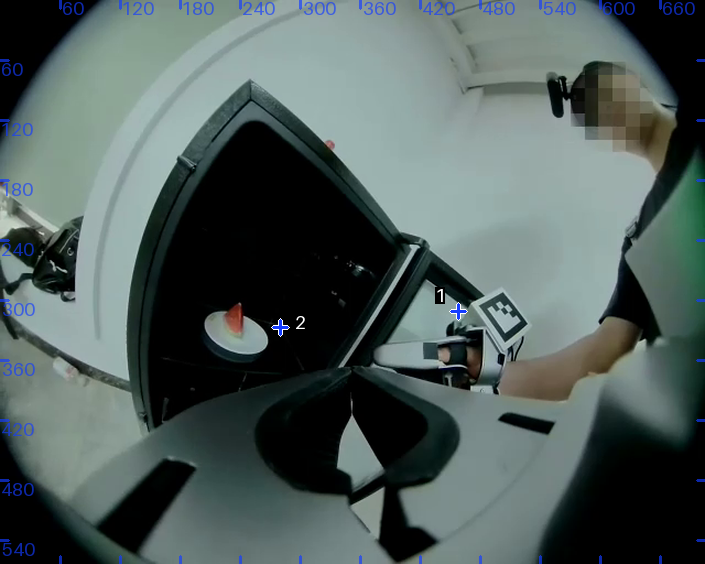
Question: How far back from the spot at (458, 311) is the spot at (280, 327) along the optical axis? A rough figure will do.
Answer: Approximately 7 in.

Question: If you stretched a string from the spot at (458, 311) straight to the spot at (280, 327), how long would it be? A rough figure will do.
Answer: Approximately 22 in.

